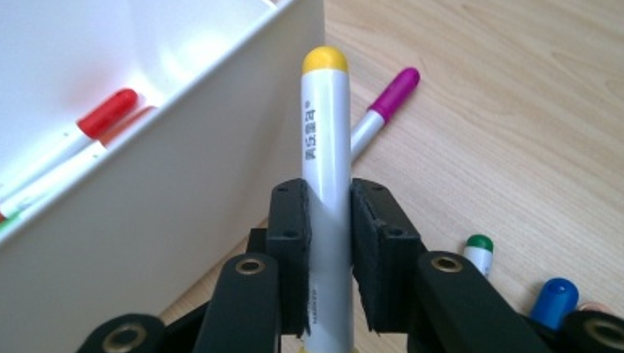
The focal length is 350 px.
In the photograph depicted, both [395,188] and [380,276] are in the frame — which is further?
[395,188]

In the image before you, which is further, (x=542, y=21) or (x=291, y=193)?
(x=542, y=21)

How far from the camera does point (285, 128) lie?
0.157 m

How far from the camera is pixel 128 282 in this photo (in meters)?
0.145

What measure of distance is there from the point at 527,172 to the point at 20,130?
0.345m

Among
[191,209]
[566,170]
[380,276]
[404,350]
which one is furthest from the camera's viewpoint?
[566,170]

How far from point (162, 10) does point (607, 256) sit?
0.324 meters

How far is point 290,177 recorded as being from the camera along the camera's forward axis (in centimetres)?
20.4

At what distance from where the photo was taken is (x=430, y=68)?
0.265 m

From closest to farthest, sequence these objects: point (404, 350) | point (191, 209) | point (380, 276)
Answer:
point (380, 276), point (191, 209), point (404, 350)

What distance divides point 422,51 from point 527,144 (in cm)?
10.1

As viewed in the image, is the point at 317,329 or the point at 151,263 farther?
the point at 151,263

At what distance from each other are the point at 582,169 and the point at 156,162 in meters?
0.250

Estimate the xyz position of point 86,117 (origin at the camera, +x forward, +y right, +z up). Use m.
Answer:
(0.251, -0.165, 0.043)

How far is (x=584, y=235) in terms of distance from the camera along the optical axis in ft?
0.696

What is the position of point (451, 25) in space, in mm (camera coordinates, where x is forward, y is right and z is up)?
(278, 108, 117)

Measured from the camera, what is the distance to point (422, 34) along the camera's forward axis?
277 mm

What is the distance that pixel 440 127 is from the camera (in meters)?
0.247

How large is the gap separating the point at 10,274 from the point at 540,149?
276 mm

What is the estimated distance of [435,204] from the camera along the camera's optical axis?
227 millimetres

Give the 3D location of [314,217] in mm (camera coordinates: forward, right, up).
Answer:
(98, 1, -11)

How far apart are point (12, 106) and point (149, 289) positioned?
170mm

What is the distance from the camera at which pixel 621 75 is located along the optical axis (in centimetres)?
25.0
